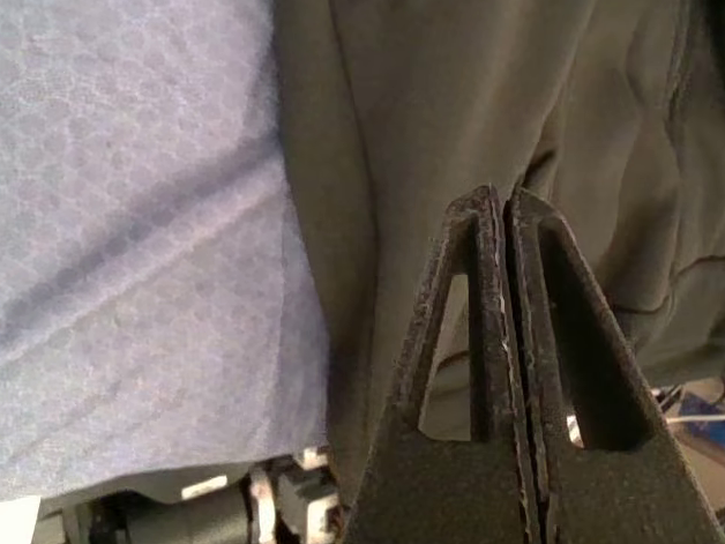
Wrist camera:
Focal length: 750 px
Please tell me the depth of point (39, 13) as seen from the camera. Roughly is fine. About 20 centimetres.
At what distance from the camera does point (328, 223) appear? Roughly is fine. About 25 centimetres.
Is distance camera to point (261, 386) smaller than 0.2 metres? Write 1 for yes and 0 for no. 0
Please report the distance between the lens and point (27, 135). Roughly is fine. About 21 centimetres.
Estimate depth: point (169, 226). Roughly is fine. About 24 centimetres.
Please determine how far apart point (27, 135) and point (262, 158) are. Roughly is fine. About 7 centimetres.
